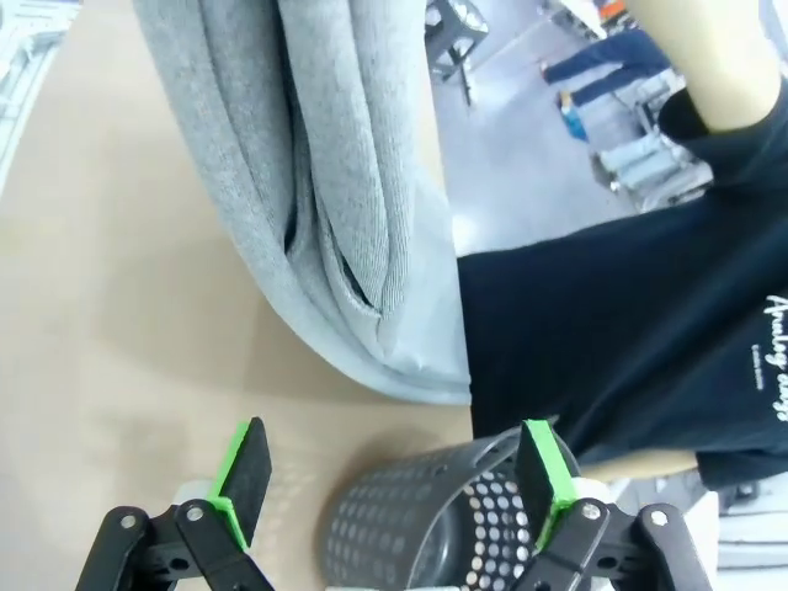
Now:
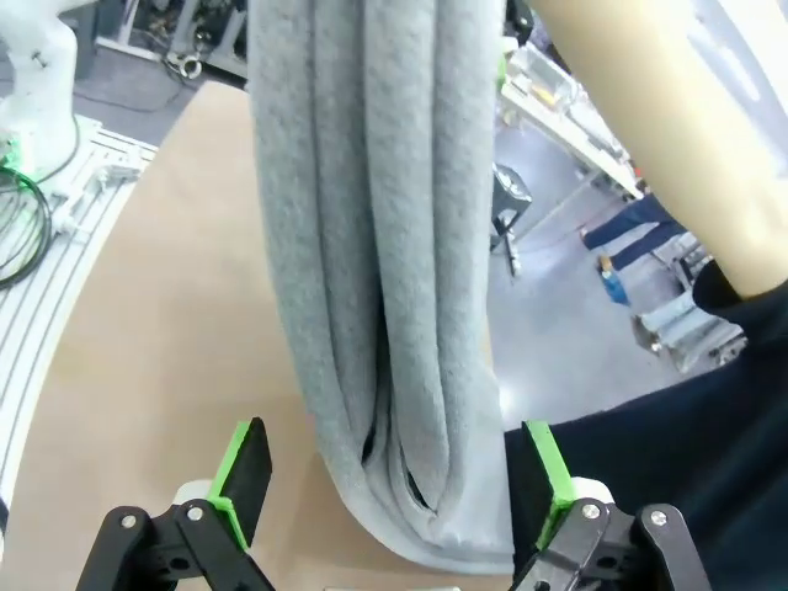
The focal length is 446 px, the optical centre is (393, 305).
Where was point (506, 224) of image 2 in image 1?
[462, 54]
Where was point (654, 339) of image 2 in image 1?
[613, 177]
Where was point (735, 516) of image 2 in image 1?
[691, 362]
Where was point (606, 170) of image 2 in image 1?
[569, 7]
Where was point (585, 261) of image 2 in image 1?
[544, 95]
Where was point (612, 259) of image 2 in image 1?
[572, 95]
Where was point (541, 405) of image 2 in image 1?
[495, 237]
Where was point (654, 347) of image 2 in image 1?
[613, 186]
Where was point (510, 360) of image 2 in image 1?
[465, 189]
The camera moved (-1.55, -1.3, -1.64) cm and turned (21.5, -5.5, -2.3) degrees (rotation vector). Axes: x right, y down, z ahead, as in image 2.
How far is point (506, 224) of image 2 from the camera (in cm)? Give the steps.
Match in image 1: (462, 54)
Lens distortion: too large to triangulate
Depth ≈ 236.6 cm
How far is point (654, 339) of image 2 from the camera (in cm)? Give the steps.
Match in image 1: (613, 177)
Lens distortion: too large to triangulate
Depth ≈ 312.1 cm
